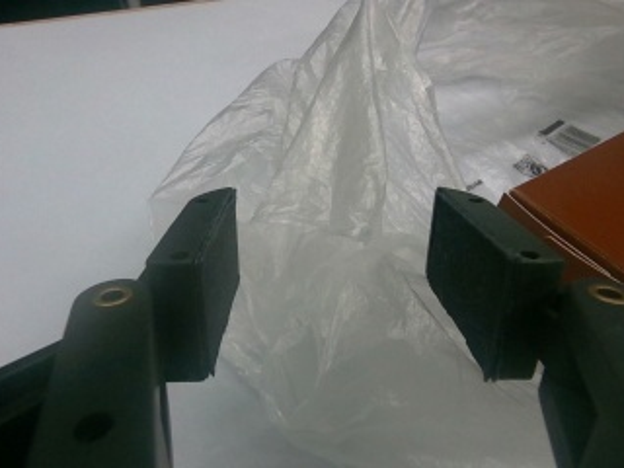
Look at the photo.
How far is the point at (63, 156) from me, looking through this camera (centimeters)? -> 22 cm
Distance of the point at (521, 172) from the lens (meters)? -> 0.23 m
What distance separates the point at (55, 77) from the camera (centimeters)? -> 27 cm
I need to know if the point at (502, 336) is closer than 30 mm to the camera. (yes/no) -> No
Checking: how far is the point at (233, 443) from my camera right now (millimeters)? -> 129 mm
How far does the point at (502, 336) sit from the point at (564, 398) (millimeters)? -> 14 mm
